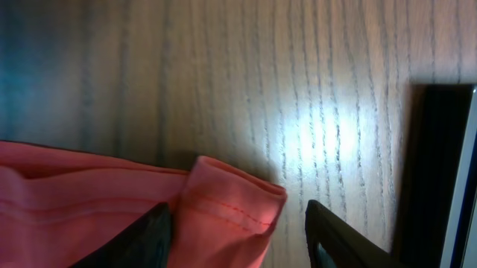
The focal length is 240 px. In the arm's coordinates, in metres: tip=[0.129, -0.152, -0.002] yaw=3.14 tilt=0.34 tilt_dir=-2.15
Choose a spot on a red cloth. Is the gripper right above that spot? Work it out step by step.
Red cloth: at (75, 194)
Spot straight below the gripper: (235, 221)
Offset right in the picture ≈ -0.059 m
Offset up in the picture ≈ 0.013 m
Picture right, in the arm's axes = (cos(yaw), sin(yaw)) = (cos(3.14), sin(3.14)) = (-1.000, 0.002)
Picture up, in the arm's axes = (-sin(yaw), cos(yaw)) = (-0.002, -1.000)
Move = offset right · picture right + offset up · picture up = -0.059 · (-1.000, 0.002) + 0.013 · (-0.002, -1.000) = (0.059, -0.013) m
Goal = tip + move = (0.129, -0.152) + (0.059, -0.013) = (0.188, -0.165) m
Length of the move = √(0.059² + (-0.013)²) = 0.060 m
Lined up (within 0.02 m)? 0.060 ≥ 0.02, so no
